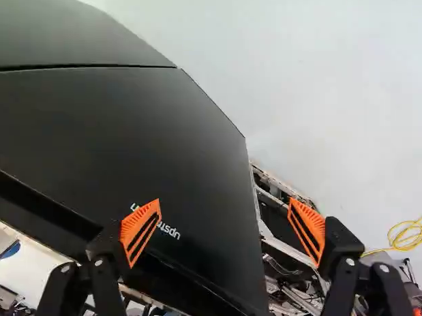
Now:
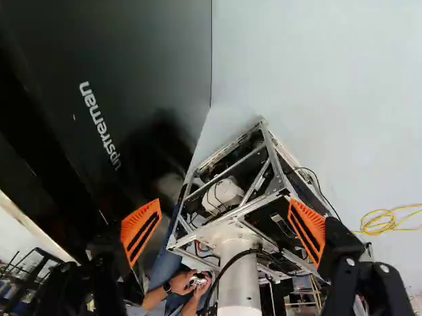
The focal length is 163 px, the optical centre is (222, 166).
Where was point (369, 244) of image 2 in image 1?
[407, 260]
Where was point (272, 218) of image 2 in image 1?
[264, 258]
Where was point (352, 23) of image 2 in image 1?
[305, 71]
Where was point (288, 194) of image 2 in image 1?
[263, 238]
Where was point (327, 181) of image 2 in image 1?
[333, 202]
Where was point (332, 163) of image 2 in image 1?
[331, 185]
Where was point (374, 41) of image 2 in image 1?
[331, 78]
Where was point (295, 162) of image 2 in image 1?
[292, 191]
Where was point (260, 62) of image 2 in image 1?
[236, 117]
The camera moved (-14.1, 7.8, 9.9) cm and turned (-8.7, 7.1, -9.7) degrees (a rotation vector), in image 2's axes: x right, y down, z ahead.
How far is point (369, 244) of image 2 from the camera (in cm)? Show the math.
Same point in image 1: (407, 260)
Lens distortion: too large to triangulate
Depth ~ 147.4 cm
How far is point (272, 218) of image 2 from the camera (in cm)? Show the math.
Same point in image 1: (264, 258)
Lens distortion: small
With the camera's turn undone = (264, 258) rotated by (8.7, -7.1, 9.7) degrees = (228, 230)
Parallax in x = 228 - 272 = -44 px
Pixels from centre = 228 - 222 = 6 px
Depth = (focal length * move right - pixels from centre * move ahead) / parallax = (163 * (-14.1) - 6 * 9.9) / (-44) = (-2298.3 - 59.4) / (-44) = -2357.7 / (-44) = 53.6 cm
